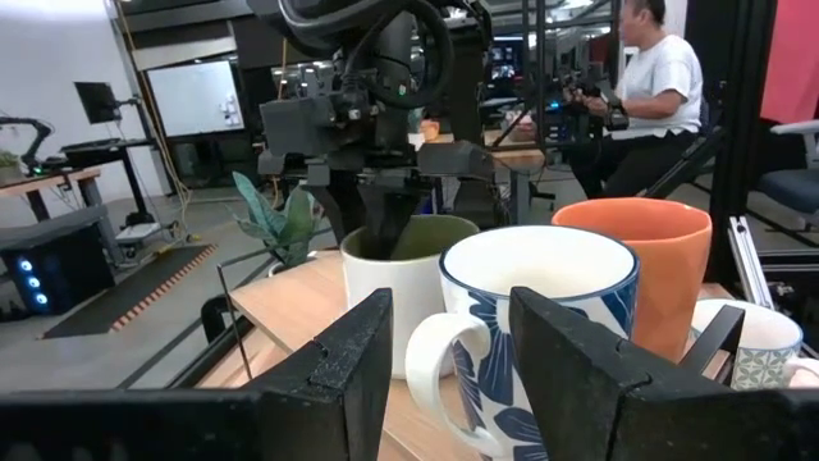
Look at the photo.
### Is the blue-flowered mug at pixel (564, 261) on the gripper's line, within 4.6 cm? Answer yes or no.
no

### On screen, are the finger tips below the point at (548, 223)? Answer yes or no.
yes

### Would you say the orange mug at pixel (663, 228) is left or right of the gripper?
right

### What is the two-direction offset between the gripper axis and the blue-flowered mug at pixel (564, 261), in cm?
6.0 right and 2.2 down

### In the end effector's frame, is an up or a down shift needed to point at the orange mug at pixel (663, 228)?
down

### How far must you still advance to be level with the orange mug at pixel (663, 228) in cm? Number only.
15.0

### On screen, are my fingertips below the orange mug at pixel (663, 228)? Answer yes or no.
yes

